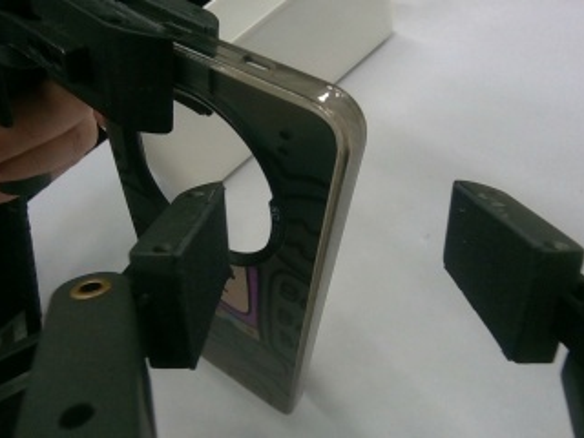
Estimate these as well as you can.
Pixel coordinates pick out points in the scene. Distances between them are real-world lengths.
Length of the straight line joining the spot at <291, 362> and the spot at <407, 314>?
3.5 inches.
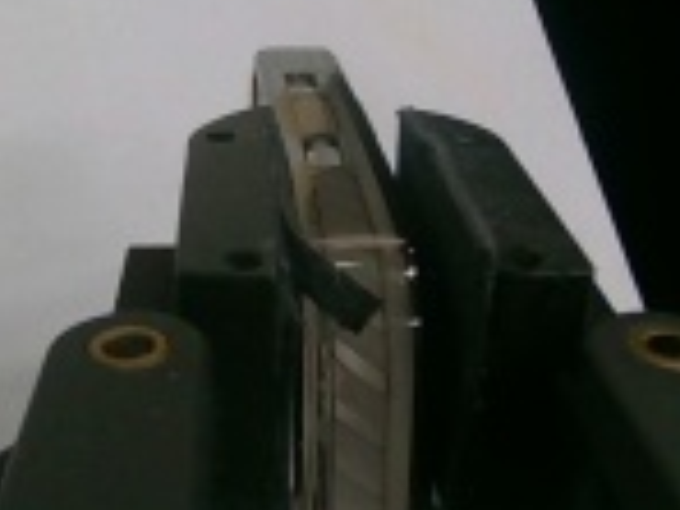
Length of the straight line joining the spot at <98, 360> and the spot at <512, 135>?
14.7 inches.
